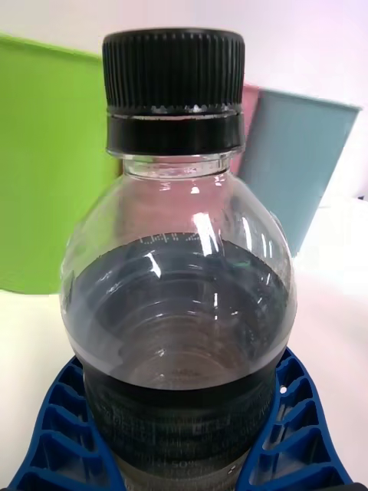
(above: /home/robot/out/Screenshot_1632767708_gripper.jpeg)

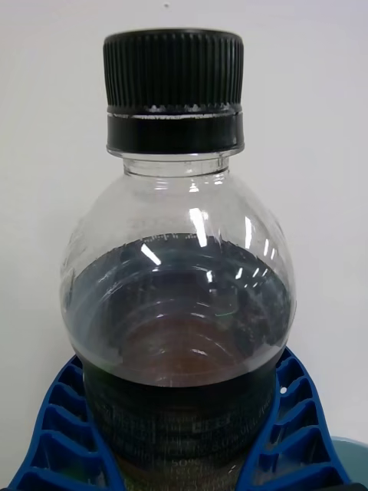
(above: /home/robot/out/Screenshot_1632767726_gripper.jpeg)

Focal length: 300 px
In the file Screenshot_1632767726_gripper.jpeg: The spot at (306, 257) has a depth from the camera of 27.9cm.
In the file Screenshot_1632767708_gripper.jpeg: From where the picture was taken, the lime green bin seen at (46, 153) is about 24.1cm away.
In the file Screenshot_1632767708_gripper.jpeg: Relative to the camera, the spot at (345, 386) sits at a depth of 26.2cm.
